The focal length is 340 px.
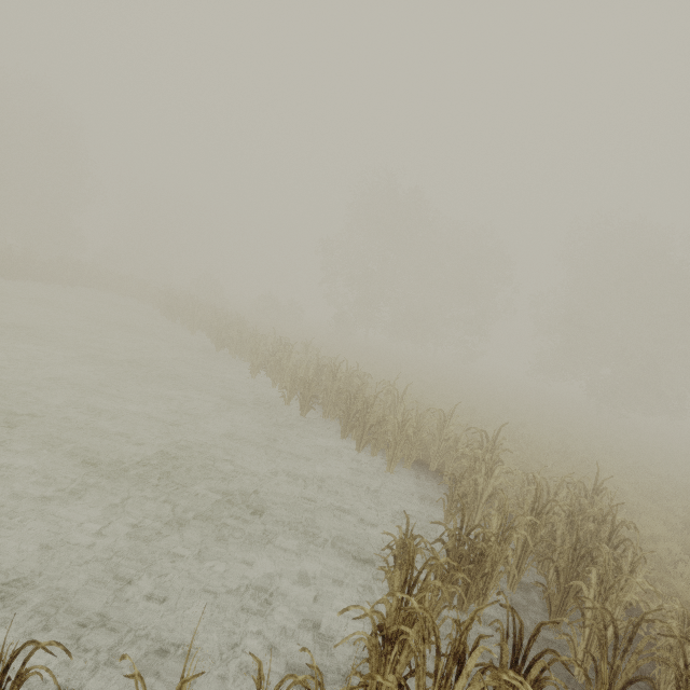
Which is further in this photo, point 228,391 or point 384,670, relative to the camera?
point 228,391

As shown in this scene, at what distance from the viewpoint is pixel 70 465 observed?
6445 mm

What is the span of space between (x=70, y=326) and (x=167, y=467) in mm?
12949

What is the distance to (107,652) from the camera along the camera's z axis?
3.53 m

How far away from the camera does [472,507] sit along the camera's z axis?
7.21m

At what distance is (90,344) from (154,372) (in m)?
3.83

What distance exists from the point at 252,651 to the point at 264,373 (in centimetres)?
1241

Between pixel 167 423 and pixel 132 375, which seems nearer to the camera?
pixel 167 423

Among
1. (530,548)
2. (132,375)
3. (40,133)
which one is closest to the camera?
(530,548)

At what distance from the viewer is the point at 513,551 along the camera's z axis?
599 cm

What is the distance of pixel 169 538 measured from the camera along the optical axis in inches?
207

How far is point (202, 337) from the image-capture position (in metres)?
20.2

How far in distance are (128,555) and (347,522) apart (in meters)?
3.61

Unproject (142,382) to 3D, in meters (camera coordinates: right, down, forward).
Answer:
(-6.63, 1.22, 11.31)

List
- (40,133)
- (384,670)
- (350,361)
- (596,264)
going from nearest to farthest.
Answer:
(384,670) < (350,361) < (596,264) < (40,133)

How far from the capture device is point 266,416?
35.7ft

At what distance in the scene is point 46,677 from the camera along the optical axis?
126 inches

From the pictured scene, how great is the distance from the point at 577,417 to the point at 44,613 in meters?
28.9

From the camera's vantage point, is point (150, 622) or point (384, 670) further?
point (150, 622)
